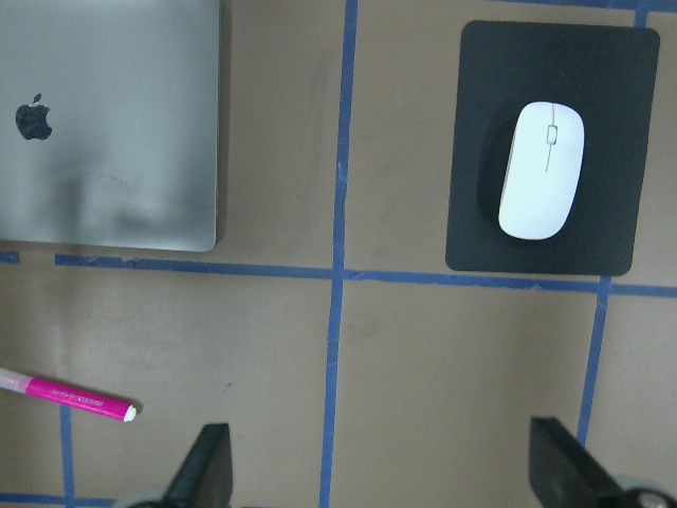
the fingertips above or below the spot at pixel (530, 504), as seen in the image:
Above.
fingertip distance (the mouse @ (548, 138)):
0.318 m.
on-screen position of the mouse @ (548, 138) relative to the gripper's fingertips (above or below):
Above.
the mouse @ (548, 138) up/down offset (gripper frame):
0.124 m up.
